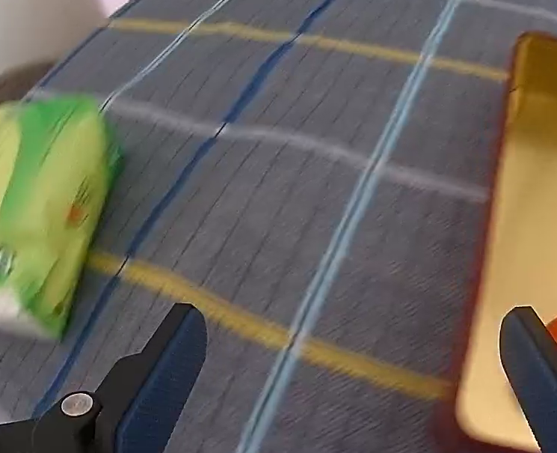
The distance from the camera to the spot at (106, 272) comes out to 242 mm.
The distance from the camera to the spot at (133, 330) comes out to 217 mm.
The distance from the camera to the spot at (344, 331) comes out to 204 mm.
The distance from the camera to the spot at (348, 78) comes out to 300 mm.
